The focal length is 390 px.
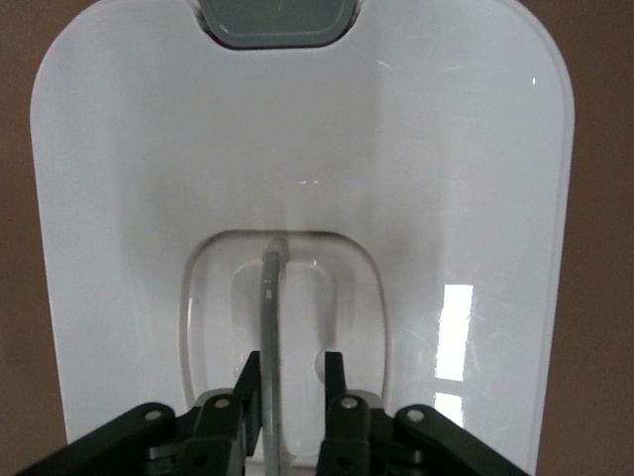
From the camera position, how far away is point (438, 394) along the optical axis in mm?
171

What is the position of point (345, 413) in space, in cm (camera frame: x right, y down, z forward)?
(0.7, 5.0, 11.3)

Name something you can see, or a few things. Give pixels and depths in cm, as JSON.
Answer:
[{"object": "thin grey handle", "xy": [269, 326], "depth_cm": 15.1}]

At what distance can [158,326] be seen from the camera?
0.185 m

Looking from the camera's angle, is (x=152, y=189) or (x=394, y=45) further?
(x=152, y=189)

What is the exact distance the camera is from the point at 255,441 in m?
0.137

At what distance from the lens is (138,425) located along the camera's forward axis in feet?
0.345

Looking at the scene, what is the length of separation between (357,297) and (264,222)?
52 millimetres

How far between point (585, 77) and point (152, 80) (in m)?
0.192

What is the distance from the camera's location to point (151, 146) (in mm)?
165

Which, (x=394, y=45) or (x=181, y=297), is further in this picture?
(x=181, y=297)

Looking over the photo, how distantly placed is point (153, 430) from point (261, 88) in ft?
0.412

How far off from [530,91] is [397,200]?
0.063 metres

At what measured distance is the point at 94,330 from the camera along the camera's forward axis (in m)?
0.188

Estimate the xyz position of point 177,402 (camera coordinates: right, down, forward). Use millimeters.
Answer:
(-72, 81, 194)

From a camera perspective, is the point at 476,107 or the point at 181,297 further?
the point at 181,297

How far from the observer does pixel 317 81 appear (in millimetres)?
151

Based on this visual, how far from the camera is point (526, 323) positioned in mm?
158
